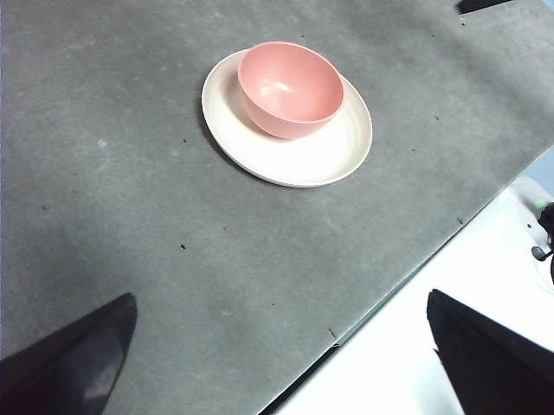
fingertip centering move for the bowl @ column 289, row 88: right 0.6 centimetres, up 3.9 centimetres
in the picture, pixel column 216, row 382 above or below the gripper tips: below
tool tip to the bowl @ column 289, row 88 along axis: 40.0 centimetres
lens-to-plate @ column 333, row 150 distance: 46.1 centimetres
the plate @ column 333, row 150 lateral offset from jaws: right 5.8 centimetres
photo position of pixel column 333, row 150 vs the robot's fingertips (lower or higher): higher
